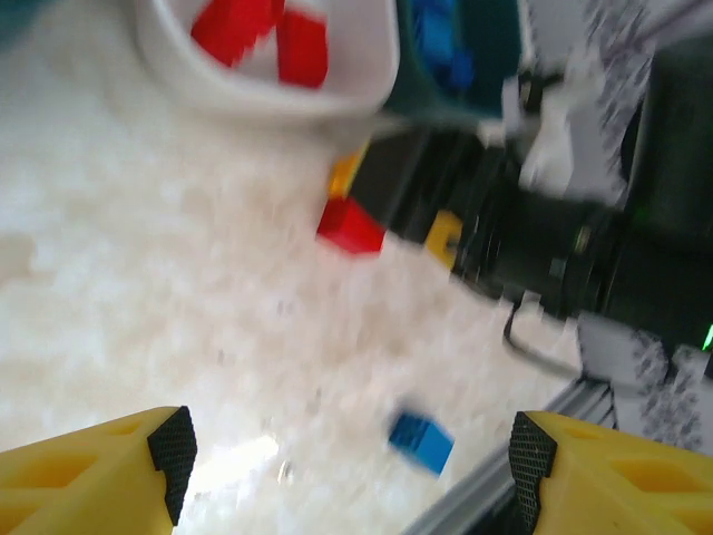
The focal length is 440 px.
Need depth of the spot at pixel (243, 380) from the camera. Reply in plain English. 0.29m or so.
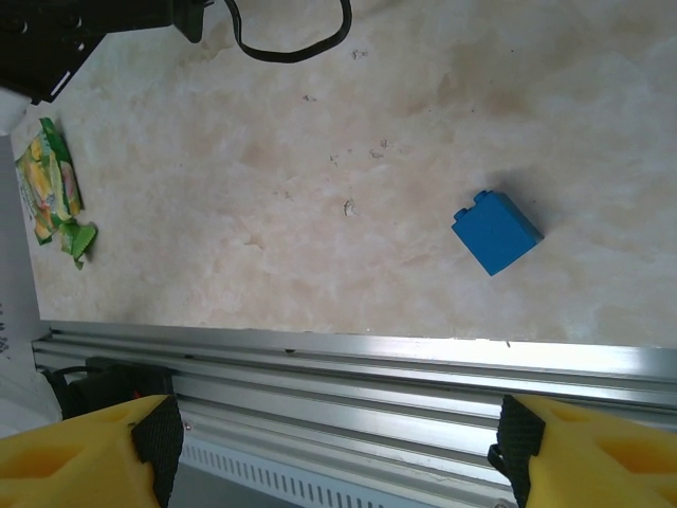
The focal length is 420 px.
Need depth of the spot at pixel (132, 385) from the camera. Reply in plain English. 0.53m or so.
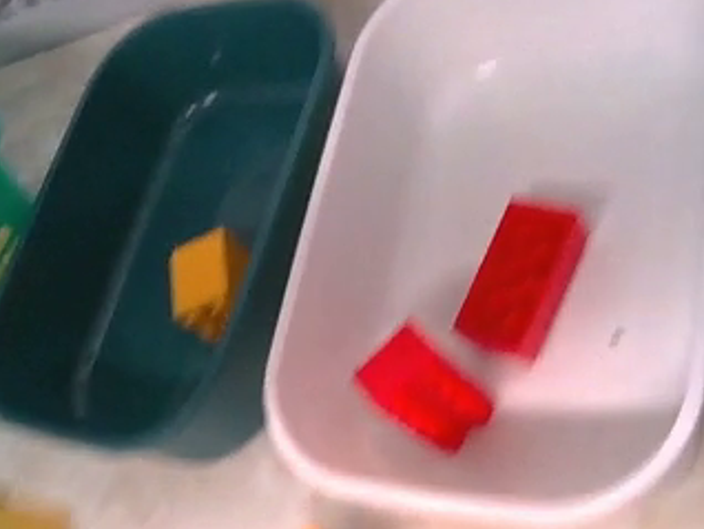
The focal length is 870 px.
Need depth of the spot at pixel (189, 448) from the camera. Reply in plain English. 0.38m or so.
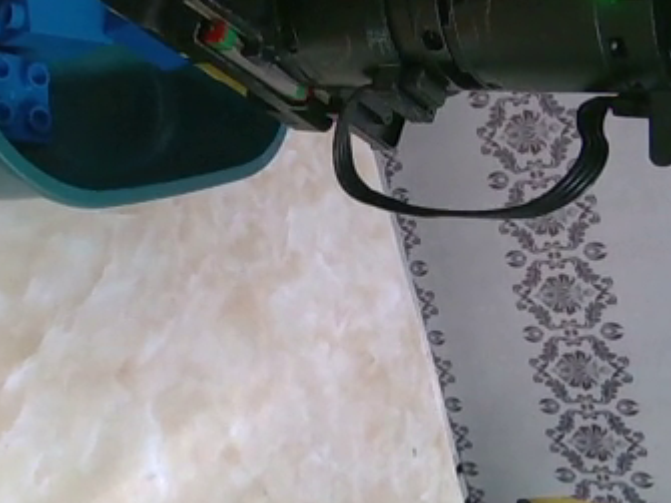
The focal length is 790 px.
Need depth of the spot at pixel (431, 43) from the camera. Reply in plain English. 0.20m or so.
